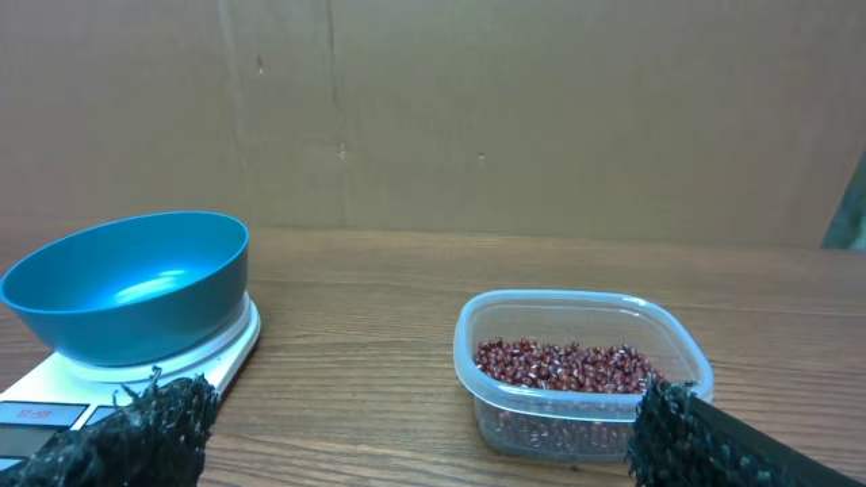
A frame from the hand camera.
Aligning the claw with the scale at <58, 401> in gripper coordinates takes 26.6 centimeters to the left and 16.2 centimeters down.
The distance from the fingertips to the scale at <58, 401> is 35.1 centimeters.
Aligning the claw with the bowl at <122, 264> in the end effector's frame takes 28.5 centimeters to the left and 11.5 centimeters down.
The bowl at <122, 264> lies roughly 41.7 centimeters from the fingertips.
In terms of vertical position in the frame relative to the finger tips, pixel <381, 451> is further down.
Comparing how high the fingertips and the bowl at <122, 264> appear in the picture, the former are lower.
